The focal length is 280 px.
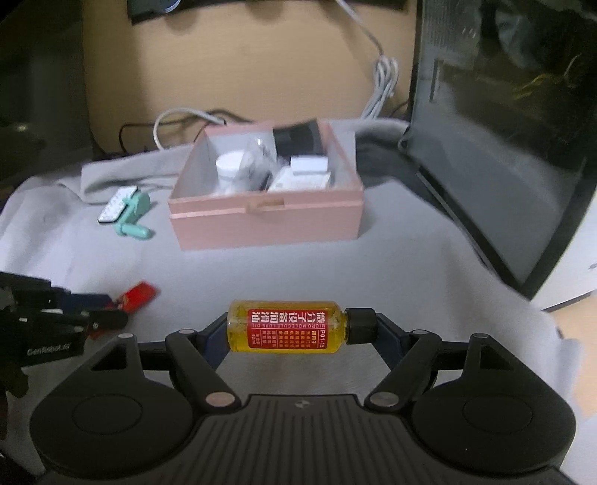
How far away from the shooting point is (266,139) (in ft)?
1.335

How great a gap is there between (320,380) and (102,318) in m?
0.182

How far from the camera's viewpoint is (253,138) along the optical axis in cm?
40.2

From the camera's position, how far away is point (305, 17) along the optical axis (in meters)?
0.353

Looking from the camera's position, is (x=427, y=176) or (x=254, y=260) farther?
(x=427, y=176)

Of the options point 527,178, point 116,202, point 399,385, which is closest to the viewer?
point 399,385

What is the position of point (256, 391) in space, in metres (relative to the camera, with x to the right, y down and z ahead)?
(-0.035, 0.104, 0.187)

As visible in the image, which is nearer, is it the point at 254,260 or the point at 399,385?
the point at 399,385

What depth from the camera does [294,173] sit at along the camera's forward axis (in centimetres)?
35.7

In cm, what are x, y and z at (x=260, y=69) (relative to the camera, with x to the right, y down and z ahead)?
(-7.7, -33.0, 41.6)

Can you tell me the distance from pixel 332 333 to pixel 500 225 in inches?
9.48

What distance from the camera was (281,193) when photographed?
0.855 ft

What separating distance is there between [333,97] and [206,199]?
1.161 feet

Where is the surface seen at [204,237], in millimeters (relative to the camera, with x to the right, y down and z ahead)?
(-106, -18, 285)

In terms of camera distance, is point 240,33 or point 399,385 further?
point 240,33

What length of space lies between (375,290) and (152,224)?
11.47 inches

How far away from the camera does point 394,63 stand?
0.365 meters

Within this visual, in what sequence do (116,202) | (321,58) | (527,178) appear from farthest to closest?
(321,58), (116,202), (527,178)

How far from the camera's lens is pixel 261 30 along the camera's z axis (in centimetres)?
36.4

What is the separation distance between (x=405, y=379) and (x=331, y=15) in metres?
0.533

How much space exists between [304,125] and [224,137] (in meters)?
0.125

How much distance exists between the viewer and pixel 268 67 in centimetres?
41.5

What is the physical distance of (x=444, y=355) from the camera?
80mm
